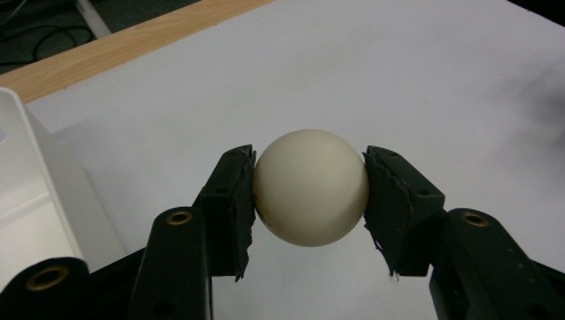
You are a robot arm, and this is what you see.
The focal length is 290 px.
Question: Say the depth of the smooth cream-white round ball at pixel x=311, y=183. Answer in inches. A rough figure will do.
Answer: It's 3 inches away.

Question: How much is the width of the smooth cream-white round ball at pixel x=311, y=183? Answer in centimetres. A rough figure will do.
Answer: Maybe 4 centimetres.

